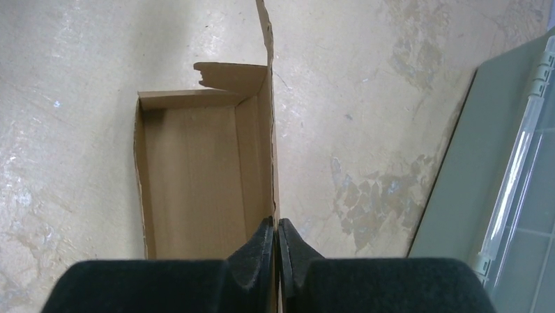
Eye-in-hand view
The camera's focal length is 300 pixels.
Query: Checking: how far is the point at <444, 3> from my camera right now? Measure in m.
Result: 0.429 metres
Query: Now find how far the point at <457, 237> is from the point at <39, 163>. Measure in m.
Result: 0.407 metres
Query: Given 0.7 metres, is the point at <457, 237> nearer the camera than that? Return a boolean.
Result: true
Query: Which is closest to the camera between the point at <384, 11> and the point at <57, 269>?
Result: the point at <57, 269>
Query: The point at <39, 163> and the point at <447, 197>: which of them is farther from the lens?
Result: the point at <447, 197>
